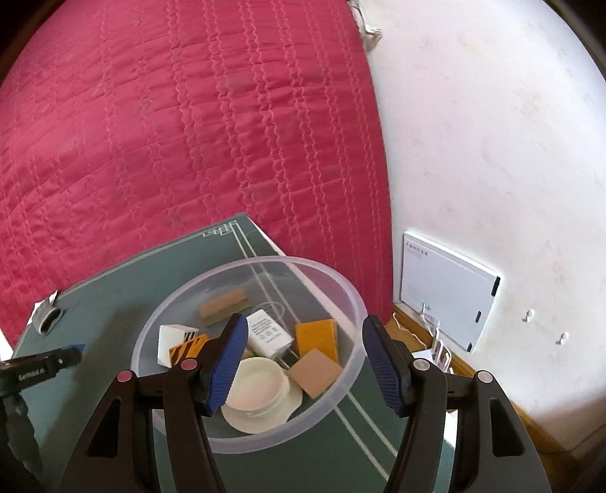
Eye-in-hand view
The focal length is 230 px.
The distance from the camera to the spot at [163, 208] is 50.4 cm.
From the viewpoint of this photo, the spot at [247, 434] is 13.1 cm away.
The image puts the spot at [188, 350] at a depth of 17.6 cm.
